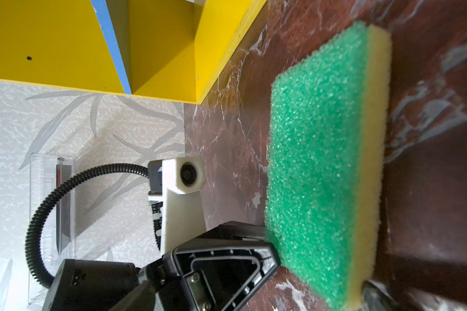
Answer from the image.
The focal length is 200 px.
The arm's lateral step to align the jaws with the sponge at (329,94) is 3 cm to the right.
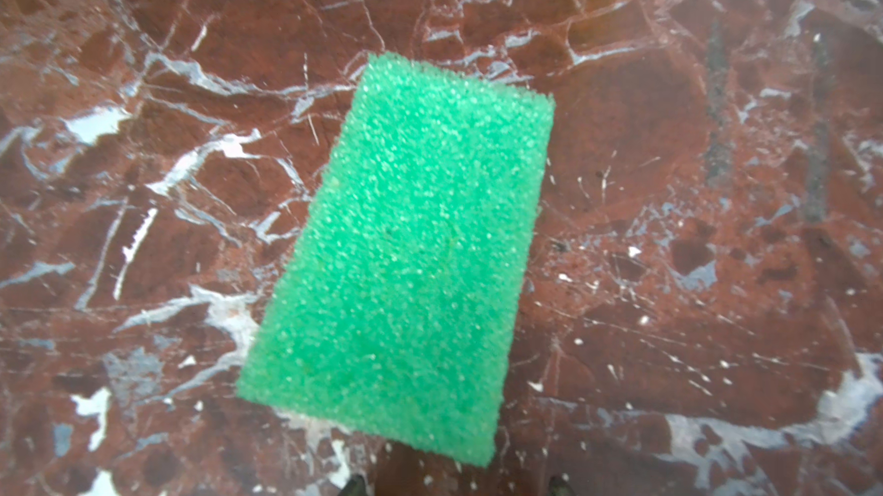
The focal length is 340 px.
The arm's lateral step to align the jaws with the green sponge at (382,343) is 2 cm to the left.
